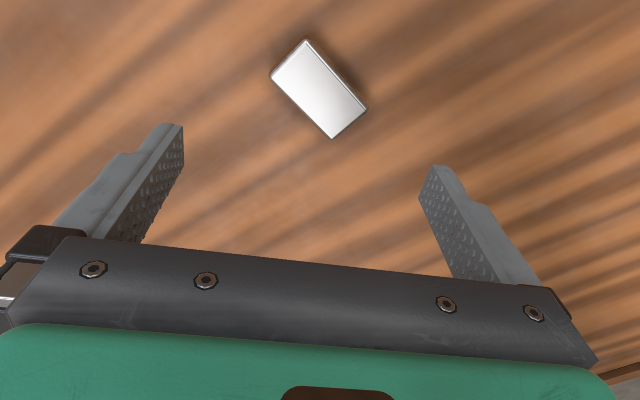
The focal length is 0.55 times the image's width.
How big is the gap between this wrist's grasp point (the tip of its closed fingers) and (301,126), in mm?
134

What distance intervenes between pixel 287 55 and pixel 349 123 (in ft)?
0.217

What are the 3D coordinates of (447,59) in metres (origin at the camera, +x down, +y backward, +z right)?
(-0.104, -0.264, 0.094)

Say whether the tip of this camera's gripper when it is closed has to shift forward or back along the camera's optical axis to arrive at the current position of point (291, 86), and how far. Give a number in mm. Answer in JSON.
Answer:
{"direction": "forward", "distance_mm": 90}

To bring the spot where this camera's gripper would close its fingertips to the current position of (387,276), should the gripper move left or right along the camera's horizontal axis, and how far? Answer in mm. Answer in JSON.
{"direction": "right", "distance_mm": 20}

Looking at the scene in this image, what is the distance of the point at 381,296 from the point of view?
7.5cm

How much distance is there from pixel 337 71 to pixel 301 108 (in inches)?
1.44

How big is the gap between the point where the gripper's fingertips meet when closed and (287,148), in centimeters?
14.2

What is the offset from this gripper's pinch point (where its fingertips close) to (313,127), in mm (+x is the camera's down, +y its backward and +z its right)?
(-43, -127, 0)

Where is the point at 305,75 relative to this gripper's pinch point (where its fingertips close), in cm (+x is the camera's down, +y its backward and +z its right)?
(-7.1, -8.5, -0.5)

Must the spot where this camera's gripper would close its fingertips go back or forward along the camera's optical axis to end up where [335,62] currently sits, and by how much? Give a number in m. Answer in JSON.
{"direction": "forward", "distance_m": 0.099}

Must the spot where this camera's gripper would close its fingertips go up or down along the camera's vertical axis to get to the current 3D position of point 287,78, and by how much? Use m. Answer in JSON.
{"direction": "up", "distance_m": 0.069}

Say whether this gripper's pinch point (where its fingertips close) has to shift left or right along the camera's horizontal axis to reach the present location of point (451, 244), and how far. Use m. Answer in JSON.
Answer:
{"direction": "right", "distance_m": 0.055}

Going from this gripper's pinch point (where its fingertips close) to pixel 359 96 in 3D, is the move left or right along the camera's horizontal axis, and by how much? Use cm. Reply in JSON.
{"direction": "right", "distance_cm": 3.4}

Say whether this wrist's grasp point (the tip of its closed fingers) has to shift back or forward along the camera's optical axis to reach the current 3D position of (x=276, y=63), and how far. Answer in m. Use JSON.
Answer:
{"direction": "forward", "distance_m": 0.091}

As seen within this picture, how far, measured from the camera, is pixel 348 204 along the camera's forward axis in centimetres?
33.8

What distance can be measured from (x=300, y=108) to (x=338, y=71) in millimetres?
38

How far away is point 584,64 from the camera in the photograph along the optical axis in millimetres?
270

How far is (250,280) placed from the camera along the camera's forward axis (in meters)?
0.073

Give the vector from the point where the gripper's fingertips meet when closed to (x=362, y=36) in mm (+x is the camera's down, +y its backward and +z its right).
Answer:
(-99, -89, 35)
